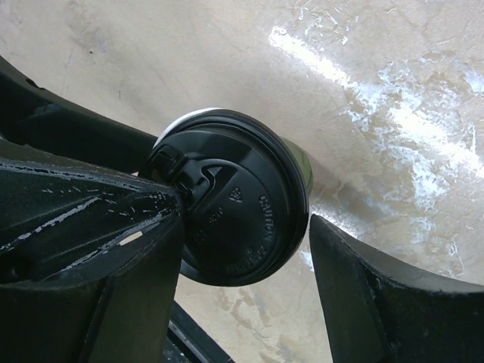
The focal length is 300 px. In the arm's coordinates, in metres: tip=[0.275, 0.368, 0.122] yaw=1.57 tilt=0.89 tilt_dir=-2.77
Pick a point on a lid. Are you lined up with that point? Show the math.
Lid: pixel (236, 174)
Going straight down, the gripper lands at: (245, 221)
Gap right in the picture ≈ 0.003 m
Gap up in the picture ≈ 0.025 m
Picture right, in the arm's axes = (cos(yaw), sin(yaw)) = (cos(1.57), sin(1.57)) = (0.001, 1.000)
Picture up, in the arm's axes = (-sin(yaw), cos(yaw)) = (-1.000, 0.001)
Move = gap right × picture right + gap up × picture up = 0.003 × (0.001, 1.000) + 0.025 × (-1.000, 0.001) = (-0.025, 0.003) m
Goal = tip + move = (0.275, 0.368) + (-0.025, 0.003) = (0.250, 0.371) m
Distance to move = √((-0.025)² + 0.003²) = 0.025 m
Lined up (within 0.02 m)? 0.025 ≥ 0.02, so no
